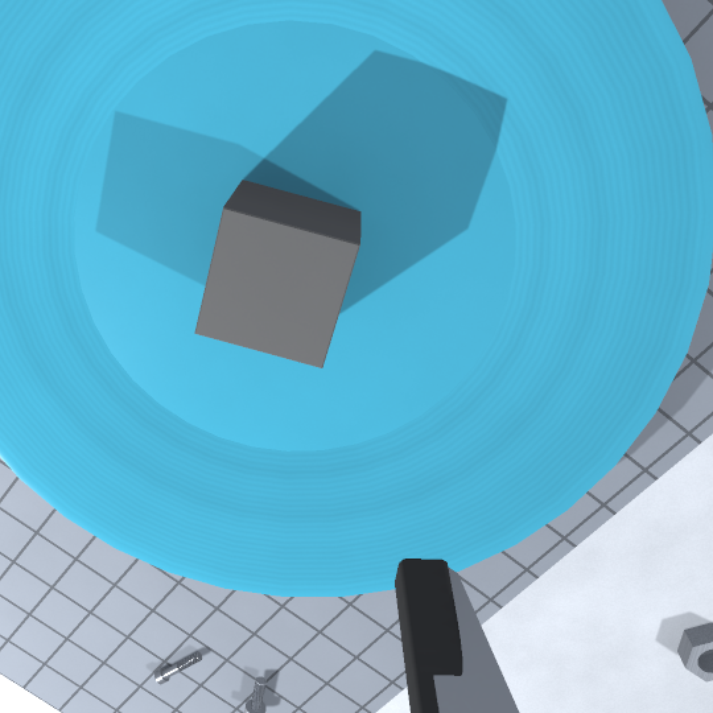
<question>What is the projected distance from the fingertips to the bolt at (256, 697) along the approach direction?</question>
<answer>around 9.5 centimetres</answer>
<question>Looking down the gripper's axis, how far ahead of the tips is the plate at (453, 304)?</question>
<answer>around 15.6 centimetres</answer>
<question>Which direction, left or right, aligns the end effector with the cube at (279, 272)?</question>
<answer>right</answer>
